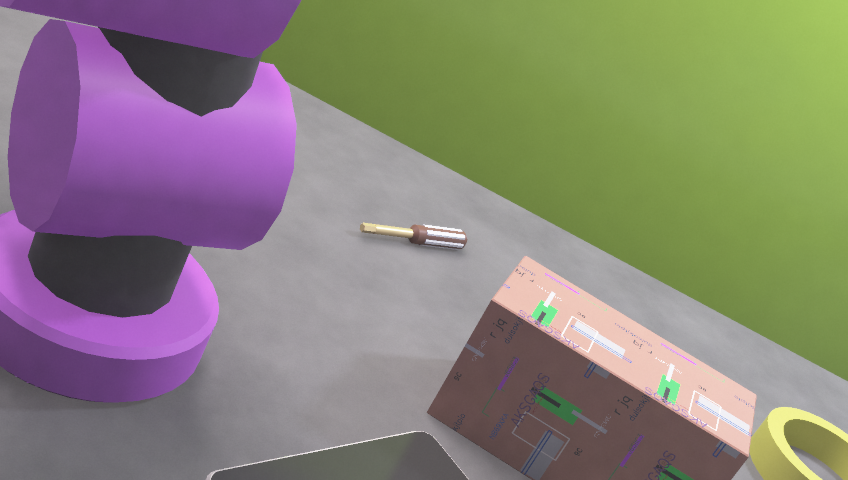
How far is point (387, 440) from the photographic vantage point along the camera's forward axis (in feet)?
1.89

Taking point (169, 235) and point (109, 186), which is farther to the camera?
point (169, 235)

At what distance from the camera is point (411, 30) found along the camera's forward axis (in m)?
1.13

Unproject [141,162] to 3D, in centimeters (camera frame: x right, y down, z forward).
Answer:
(-12.0, -3.3, 46.1)

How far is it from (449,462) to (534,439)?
0.05 meters

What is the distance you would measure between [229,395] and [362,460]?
77 mm

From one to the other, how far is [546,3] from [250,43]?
68.3 cm

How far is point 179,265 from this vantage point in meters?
0.53

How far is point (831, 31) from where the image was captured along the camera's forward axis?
1.04 m

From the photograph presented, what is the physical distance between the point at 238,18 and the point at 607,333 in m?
0.29

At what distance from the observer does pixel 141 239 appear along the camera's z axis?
1.632 ft

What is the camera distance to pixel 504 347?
59.4cm

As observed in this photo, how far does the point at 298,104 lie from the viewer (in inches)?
35.96

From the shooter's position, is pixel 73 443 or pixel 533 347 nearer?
pixel 73 443

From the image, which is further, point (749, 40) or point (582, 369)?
point (749, 40)

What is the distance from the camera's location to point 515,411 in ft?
1.98

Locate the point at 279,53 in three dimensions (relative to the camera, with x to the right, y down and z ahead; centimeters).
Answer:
(-15.5, -20.0, 116.8)
